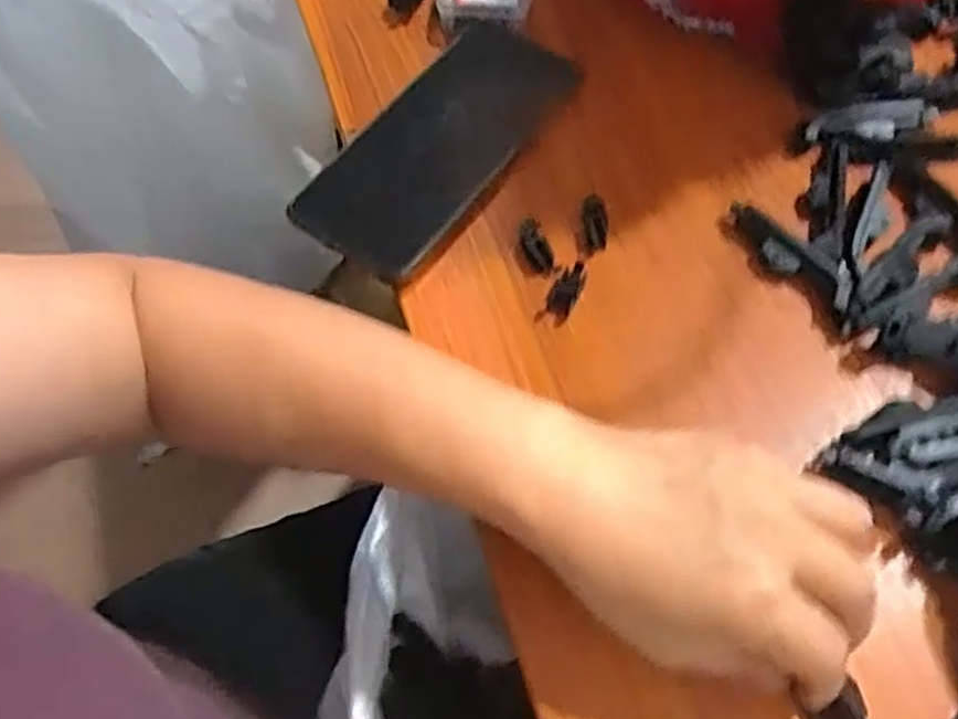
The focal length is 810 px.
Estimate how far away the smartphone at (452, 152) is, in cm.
42.5
